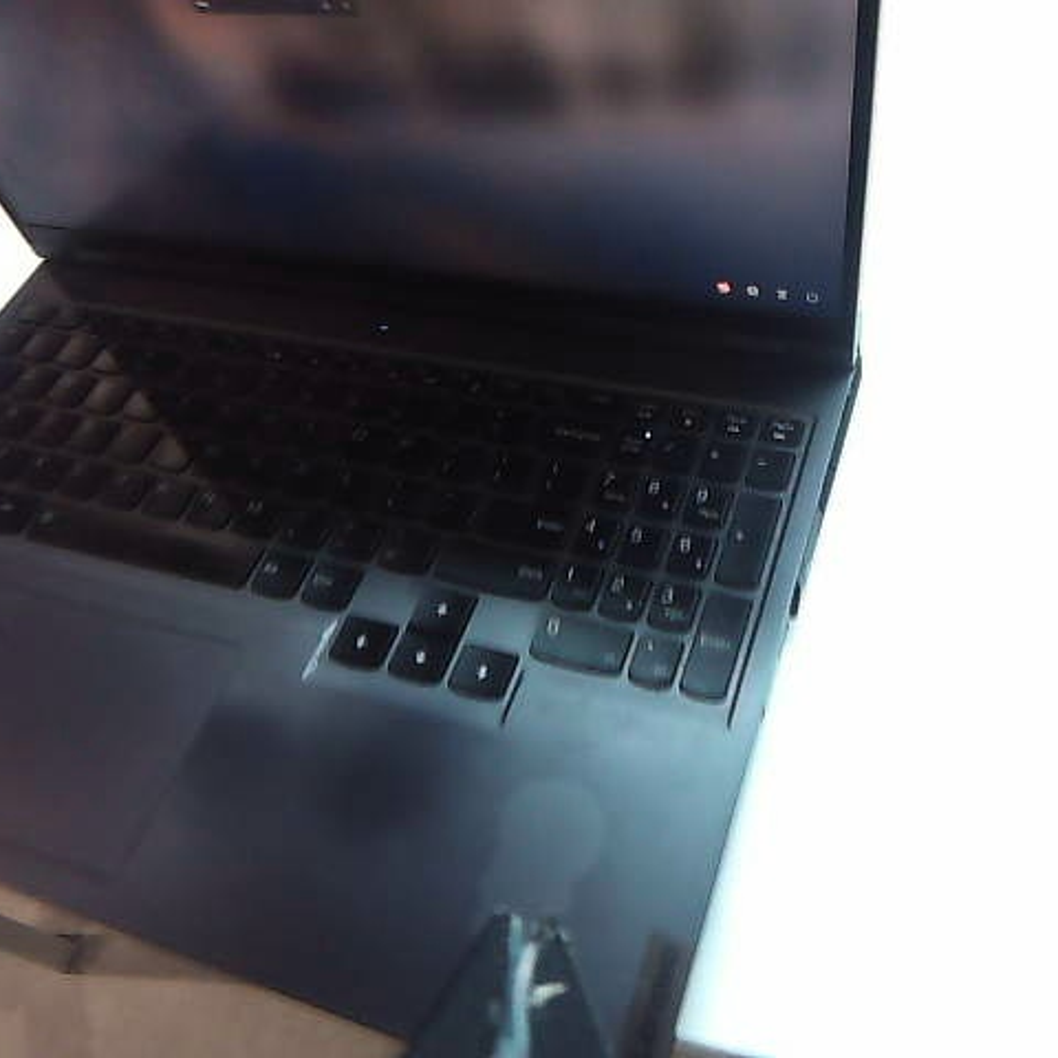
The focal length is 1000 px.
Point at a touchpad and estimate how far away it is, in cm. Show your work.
Pixel: (54, 715)
Endpoints: (12, 843), (79, 605)
Apparent size = √((79 - 12)² + (843 - 605)²) = 247 px
Real size ≈ 7.8 cm
Distance from the camera = focal length × real size / apparent size = 1000 × 7.8 / 247 = 31.6 cm
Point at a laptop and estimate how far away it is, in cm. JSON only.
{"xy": [362, 512], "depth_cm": 34.0}
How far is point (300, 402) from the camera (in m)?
0.37
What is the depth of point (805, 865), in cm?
27.2
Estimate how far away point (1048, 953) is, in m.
0.25
